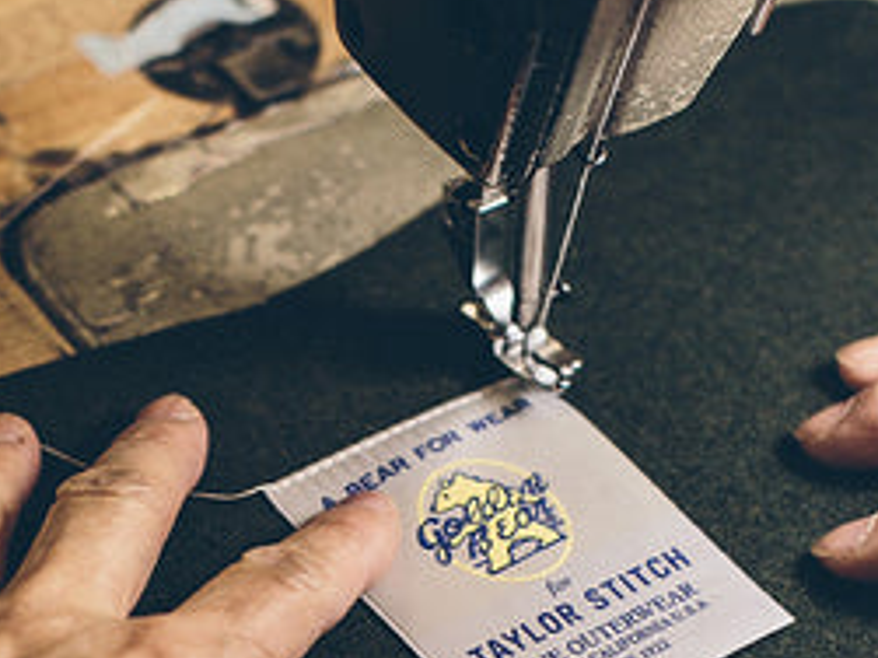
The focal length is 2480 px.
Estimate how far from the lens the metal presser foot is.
roughly 43.7 cm
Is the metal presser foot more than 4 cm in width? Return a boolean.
false
